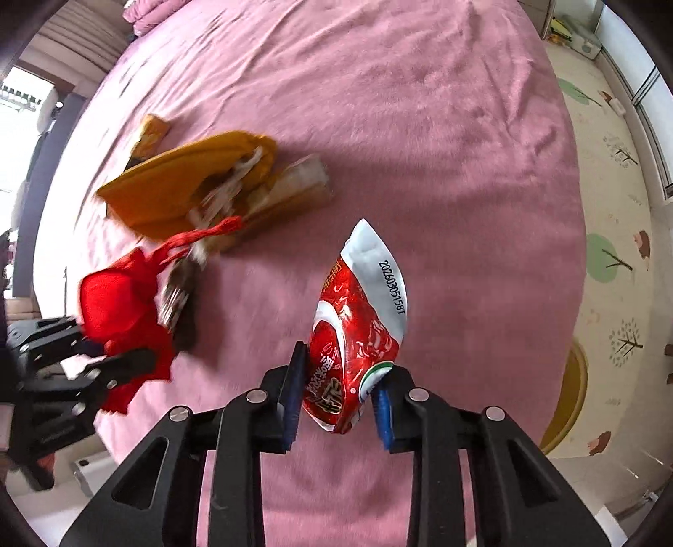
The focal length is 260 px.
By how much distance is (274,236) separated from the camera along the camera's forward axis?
0.193 m

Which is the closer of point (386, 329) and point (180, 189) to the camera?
point (386, 329)

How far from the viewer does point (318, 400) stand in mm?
104

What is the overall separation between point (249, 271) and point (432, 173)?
0.158 metres

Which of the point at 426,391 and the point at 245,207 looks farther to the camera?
the point at 245,207

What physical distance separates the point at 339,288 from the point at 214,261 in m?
0.151

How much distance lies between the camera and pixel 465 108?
159mm

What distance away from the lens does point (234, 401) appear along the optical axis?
73mm

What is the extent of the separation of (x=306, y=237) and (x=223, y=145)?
90mm

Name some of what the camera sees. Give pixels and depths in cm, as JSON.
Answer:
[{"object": "red snack wrapper", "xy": [358, 337], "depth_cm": 9.1}, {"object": "wide pink blanket", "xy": [400, 126], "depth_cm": 17.2}]

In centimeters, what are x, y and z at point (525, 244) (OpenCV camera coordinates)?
(13.5, -2.7, 14.6)

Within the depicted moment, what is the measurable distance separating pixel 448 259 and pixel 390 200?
2.25 inches

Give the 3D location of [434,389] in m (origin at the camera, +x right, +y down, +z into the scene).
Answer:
(0.067, 0.072, 0.154)

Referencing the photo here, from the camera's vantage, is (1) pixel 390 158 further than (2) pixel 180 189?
Yes

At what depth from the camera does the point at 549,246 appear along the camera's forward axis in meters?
0.141

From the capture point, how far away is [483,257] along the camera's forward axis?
0.503ft

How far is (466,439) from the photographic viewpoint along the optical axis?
0.209ft

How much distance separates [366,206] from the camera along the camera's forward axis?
0.575ft
